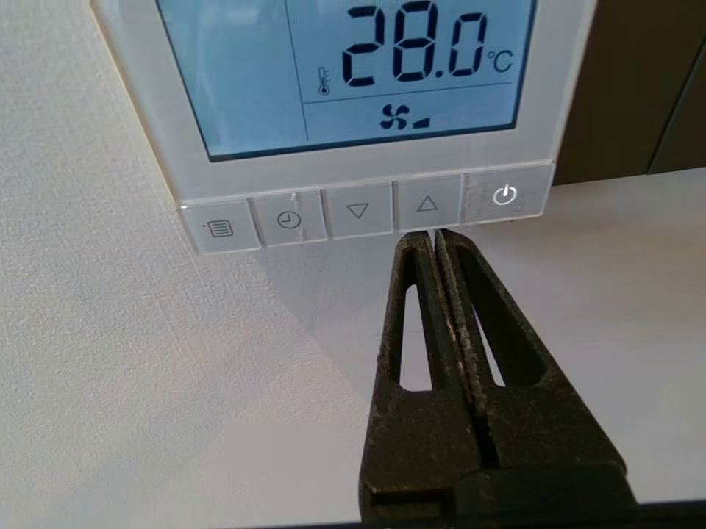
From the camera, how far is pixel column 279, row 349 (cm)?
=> 17.6 centimetres
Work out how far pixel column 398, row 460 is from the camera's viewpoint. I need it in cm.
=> 7.1 centimetres
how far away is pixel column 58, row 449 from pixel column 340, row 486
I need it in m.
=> 0.134 metres
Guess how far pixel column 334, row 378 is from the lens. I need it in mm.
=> 190 millimetres
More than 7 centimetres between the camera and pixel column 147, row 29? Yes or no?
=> Yes
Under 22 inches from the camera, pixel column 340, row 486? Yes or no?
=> Yes
